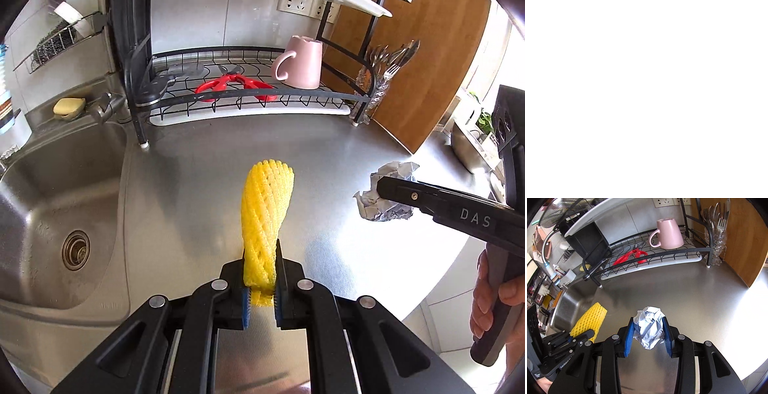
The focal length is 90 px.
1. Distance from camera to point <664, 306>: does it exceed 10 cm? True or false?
True
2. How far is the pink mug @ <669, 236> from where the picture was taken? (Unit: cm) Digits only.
23.8
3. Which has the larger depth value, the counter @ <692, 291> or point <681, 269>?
point <681, 269>
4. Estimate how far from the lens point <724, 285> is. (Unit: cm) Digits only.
19.0
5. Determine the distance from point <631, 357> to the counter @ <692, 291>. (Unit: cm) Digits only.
21.4
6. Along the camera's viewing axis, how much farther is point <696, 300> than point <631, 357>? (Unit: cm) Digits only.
2.7
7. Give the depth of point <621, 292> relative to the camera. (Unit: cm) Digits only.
28.8
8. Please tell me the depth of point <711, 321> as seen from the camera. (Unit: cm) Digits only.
16.0
